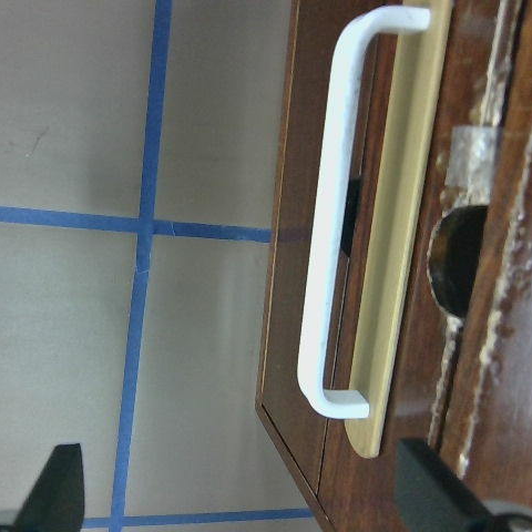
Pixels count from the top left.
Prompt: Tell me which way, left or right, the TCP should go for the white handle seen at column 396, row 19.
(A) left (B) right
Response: B

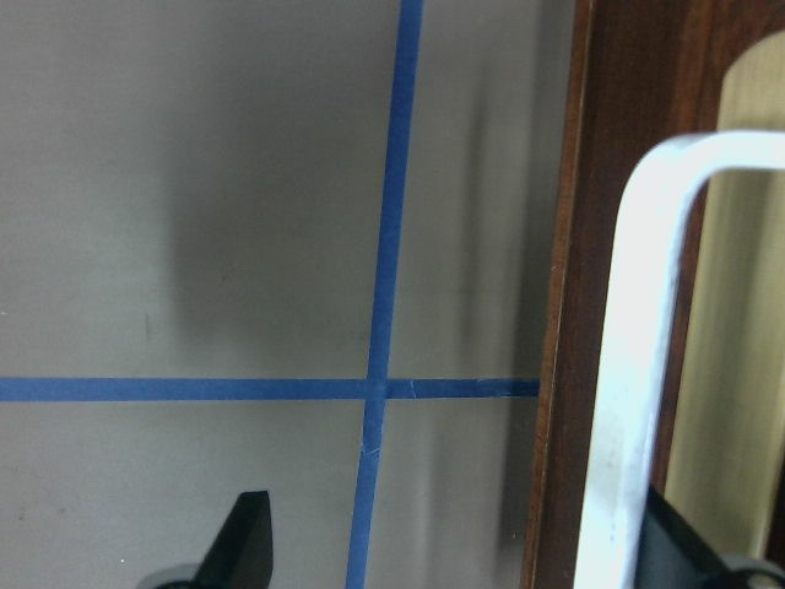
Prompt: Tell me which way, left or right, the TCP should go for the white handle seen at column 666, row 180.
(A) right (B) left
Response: A

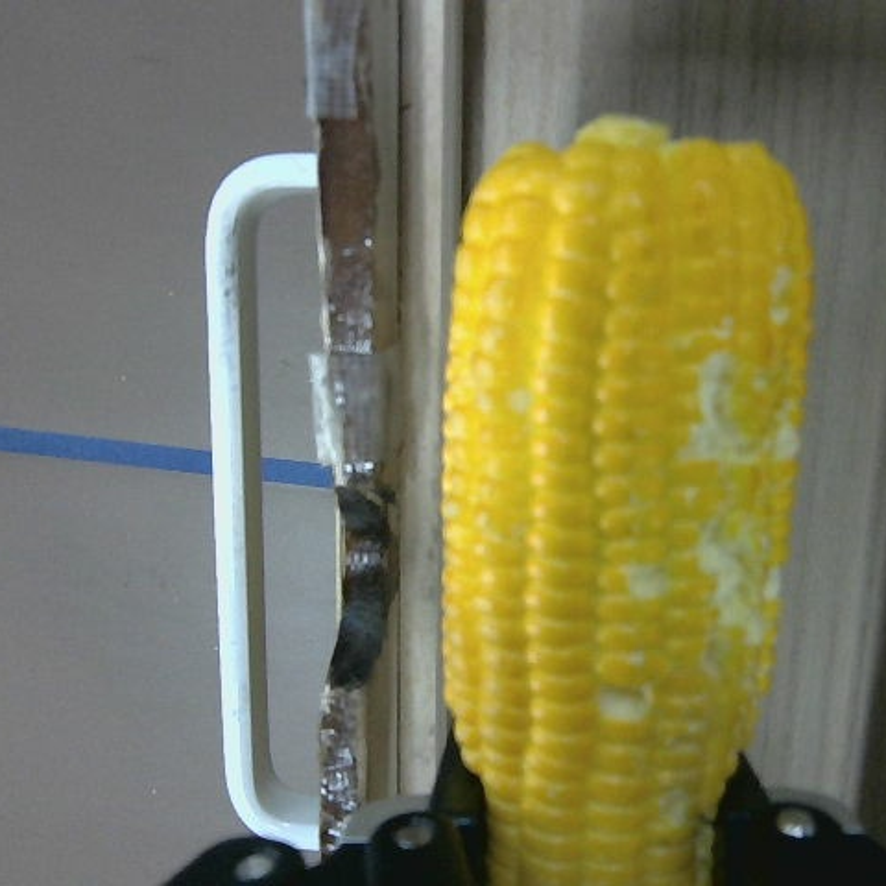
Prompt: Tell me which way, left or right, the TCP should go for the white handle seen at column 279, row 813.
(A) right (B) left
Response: B

